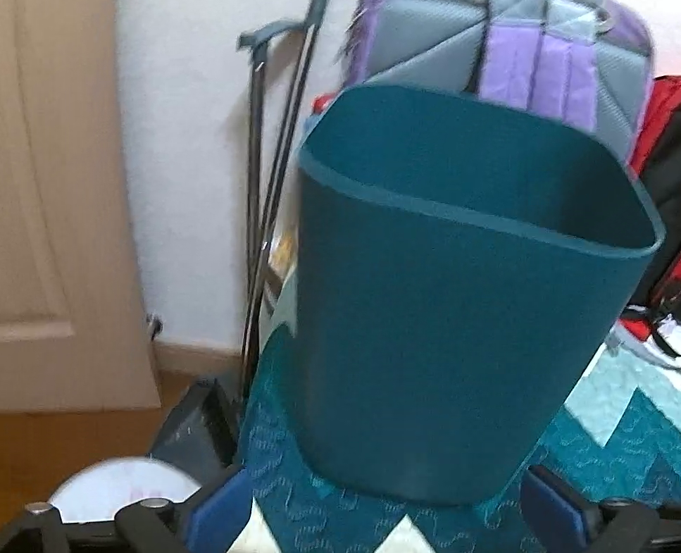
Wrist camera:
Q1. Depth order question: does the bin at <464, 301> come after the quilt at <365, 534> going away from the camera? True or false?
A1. false

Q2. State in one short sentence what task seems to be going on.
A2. The gripper seems to be approaching or working with the teal bin.

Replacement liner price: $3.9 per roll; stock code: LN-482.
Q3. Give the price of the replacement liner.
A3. $3.9 per roll

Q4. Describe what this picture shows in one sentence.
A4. A teal plastic bin stands on a patterned quilt in front of a gripper, with bags, a metal telescoping handle, a white wall and a wooden door behind it.

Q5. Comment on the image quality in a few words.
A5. Slightly soft and grainy, with even indoor lighting.

